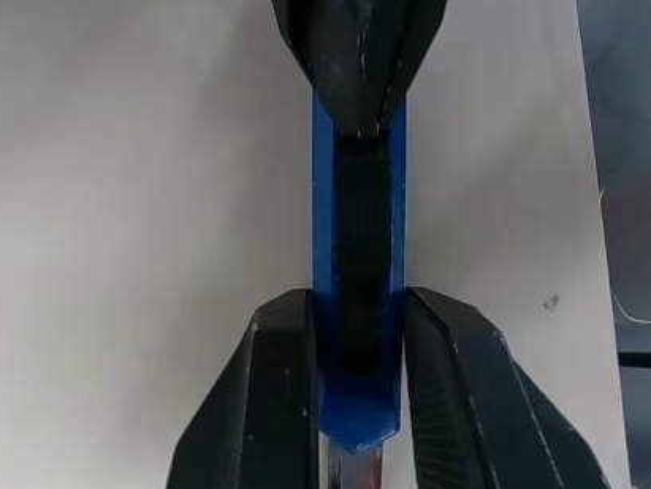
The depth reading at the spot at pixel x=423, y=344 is 8.7 centimeters.
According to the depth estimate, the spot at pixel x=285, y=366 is 7.3 centimeters from the camera.
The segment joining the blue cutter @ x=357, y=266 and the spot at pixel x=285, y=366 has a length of 2.8 centimeters.
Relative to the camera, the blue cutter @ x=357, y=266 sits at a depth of 9.7 centimeters.
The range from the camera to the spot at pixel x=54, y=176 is 10.7 centimeters.
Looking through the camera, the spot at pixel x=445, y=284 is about 10.1 centimeters away.
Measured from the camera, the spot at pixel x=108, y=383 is 10.2 centimeters away.
